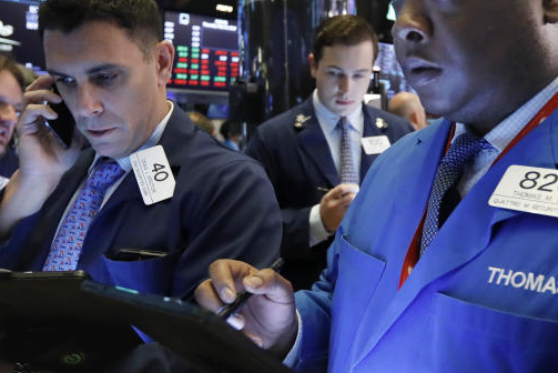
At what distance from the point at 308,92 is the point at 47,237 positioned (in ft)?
7.01

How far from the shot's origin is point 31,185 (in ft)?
5.44

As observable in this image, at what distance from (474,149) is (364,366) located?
1.31 feet

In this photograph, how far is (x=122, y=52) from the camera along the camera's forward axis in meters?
1.60

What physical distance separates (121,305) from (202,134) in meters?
1.03

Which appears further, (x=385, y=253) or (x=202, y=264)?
(x=202, y=264)

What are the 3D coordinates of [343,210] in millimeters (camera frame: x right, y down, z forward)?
(239, 89, 2358)

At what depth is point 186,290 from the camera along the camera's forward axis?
4.49ft

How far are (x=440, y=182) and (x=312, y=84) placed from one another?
2527mm

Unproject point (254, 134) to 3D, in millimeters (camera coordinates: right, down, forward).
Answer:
(-118, -248, 3018)

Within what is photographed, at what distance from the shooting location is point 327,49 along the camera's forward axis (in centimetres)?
279

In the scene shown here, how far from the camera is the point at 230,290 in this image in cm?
100

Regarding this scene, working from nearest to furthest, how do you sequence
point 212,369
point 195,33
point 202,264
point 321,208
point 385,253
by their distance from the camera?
point 212,369
point 385,253
point 202,264
point 321,208
point 195,33

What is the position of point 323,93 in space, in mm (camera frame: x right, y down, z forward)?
(199, -419, 2846)

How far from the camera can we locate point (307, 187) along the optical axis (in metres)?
2.86

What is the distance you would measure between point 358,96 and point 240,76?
44.4 inches

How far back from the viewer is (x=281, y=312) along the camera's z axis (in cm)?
109

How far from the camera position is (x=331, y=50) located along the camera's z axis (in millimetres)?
2773

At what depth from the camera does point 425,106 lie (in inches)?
40.8

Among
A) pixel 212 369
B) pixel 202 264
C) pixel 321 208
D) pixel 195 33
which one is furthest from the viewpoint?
pixel 195 33

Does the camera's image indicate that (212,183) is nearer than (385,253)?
No

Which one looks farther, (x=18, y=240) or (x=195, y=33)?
(x=195, y=33)

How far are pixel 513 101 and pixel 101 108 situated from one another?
999 millimetres
